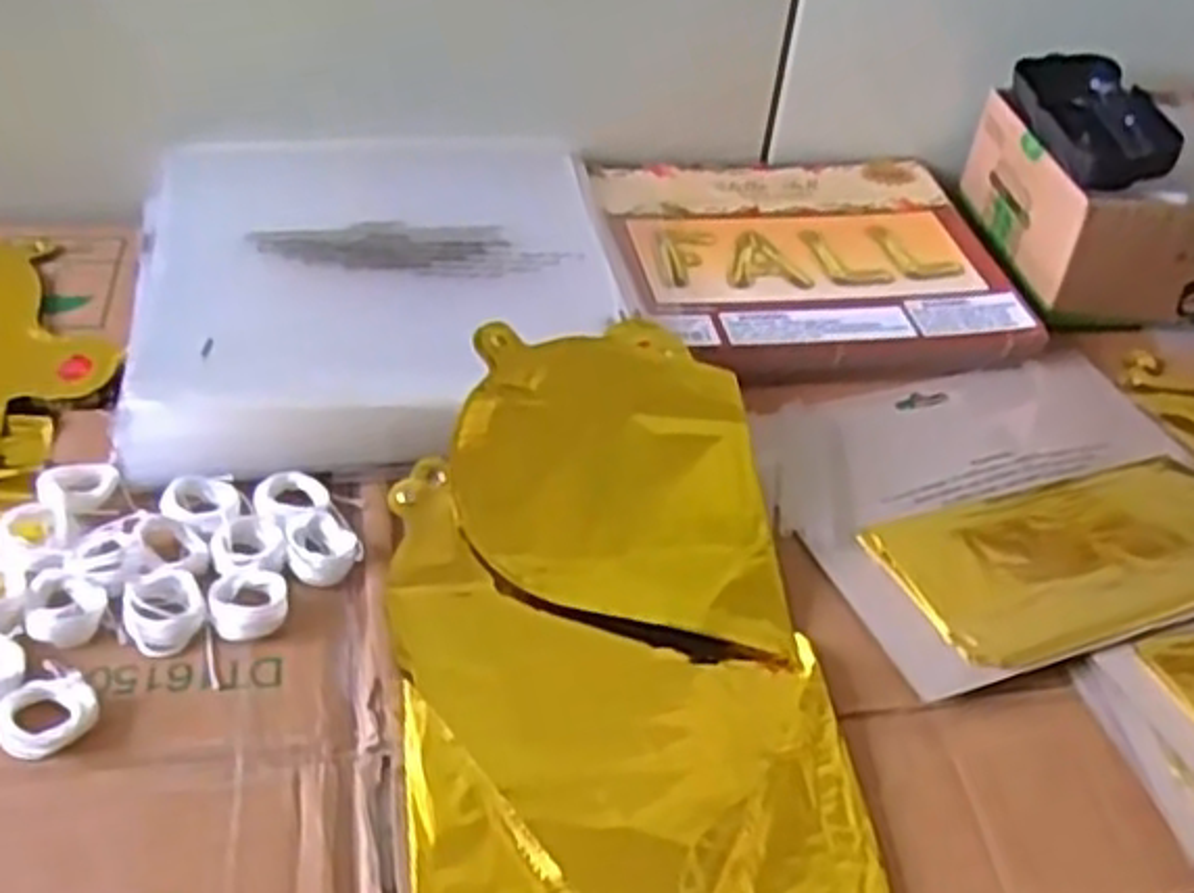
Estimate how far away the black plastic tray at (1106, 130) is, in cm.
60.0
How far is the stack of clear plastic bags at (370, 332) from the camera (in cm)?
55.6
